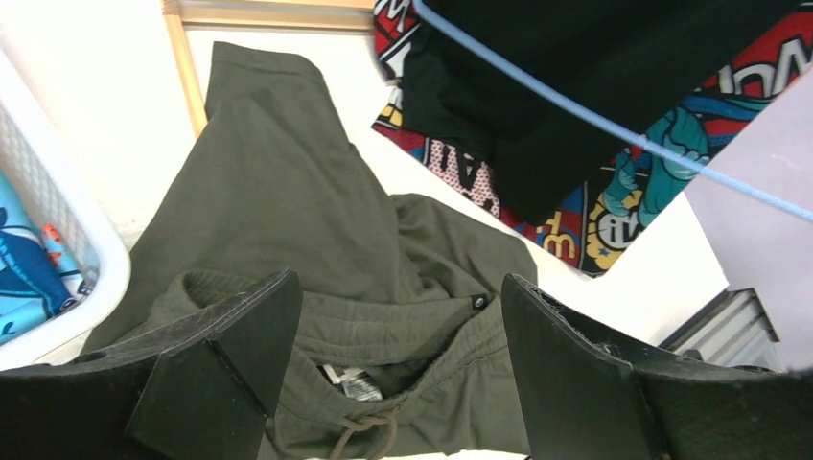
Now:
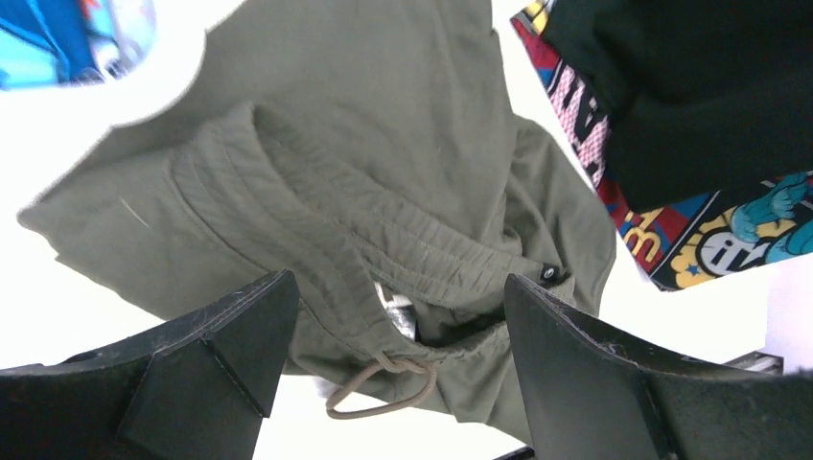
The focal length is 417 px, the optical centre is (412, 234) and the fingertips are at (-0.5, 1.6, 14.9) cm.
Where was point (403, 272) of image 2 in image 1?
[343, 349]
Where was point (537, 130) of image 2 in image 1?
[418, 199]
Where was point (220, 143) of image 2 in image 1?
[166, 312]
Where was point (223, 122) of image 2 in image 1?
[166, 296]
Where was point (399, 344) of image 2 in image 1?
[352, 406]
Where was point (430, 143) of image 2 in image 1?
[334, 244]
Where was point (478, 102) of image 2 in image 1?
[358, 201]
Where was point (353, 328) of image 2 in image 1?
[315, 407]
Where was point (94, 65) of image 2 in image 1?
[70, 295]
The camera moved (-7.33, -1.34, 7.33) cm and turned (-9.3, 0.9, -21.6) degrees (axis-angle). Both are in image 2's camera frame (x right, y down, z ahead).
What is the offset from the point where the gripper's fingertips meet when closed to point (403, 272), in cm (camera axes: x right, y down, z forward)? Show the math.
In image 1: (343, 349)
Lens distortion: small
With the camera's turn undone = (343, 349) rotated by (9.3, -0.9, 21.6) degrees = (314, 247)
Disparity in x = 314 - 403 = -89 px
Pixels from centre = 314 - 412 = -98 px
Depth = (focal length · move right - pixels from centre · move ahead) / disparity = (417 · (-7.33) - (-98) · 7.33) / (-89) = (-3056.61 - (-718.34)) / (-89) = -2338.27 / (-89) = 26.3 cm
Right of the camera = (x - centre x) · depth / focal length = (403 - 412) · 26.3 / 417 = -0.6 cm
Down from the camera = (y - centre y) · depth / focal length = (272 - 234) · 26.3 / 417 = 2.4 cm
Offset = (right, down, depth) - fingertips = (-0.6, 2.4, 26.3) - (-0.5, 1.6, 14.9) = (-0.1, 0.8, 11.4) cm
Would the fingertips close on that exact spot? no
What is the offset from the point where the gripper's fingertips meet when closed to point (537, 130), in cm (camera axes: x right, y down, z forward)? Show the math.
In image 1: (418, 199)
Lens distortion: small
With the camera's turn undone = (418, 199) rotated by (9.3, -0.9, 21.6) degrees = (437, 135)
Disparity in x = 437 - 537 = -100 px
Pixels from centre = 437 - 412 = 25 px
Depth = (focal length · move right - pixels from centre · move ahead) / disparity = (417 · (-7.33) - 25 · 7.33) / (-100) = (-3056.61 - 183.25) / (-100) = -3239.86 / (-100) = 32.4 cm
Right of the camera = (x - centre x) · depth / focal length = (537 - 412) · 32.4 / 417 = 9.7 cm
Down from the camera = (y - centre y) · depth / focal length = (130 - 234) · 32.4 / 417 = -8.1 cm
Offset = (right, down, depth) - fingertips = (9.7, -8.1, 32.4) - (-0.5, 1.6, 14.9) = (10.2, -9.7, 17.5) cm
Would the fingertips close on that exact spot? no
